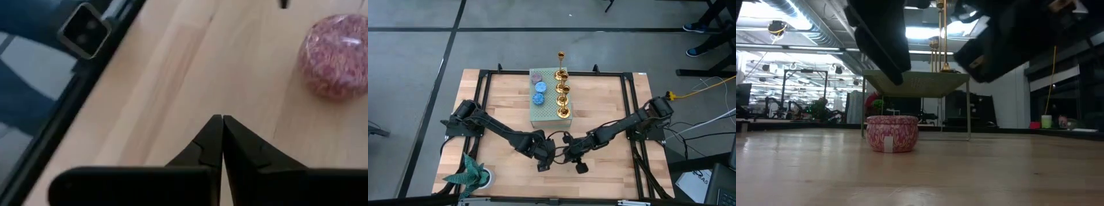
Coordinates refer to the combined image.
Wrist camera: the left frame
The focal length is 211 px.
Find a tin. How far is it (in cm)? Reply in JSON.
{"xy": [352, 54], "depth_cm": 15.0}
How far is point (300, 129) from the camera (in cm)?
17.1
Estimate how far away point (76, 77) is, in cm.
22.9
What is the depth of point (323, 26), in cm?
16.7
